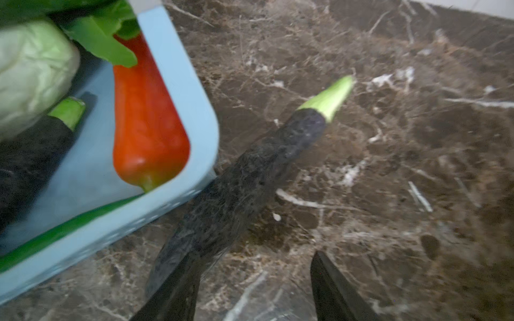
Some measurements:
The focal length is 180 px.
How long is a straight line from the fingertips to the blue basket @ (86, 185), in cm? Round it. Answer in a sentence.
Measured at the fingertips, my distance to the blue basket @ (86, 185) is 13cm.
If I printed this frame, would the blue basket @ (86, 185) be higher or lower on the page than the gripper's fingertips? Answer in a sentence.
In the frame, the blue basket @ (86, 185) appears higher than the gripper's fingertips.
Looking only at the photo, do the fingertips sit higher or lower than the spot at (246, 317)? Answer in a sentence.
In the photo, the fingertips appear higher than the spot at (246, 317).
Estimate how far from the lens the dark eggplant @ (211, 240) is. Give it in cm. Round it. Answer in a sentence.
In this image, the depth of the dark eggplant @ (211, 240) is roughly 10cm.
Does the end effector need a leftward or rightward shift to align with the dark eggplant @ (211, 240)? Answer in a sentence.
To center on the dark eggplant @ (211, 240), the arm must translate left.
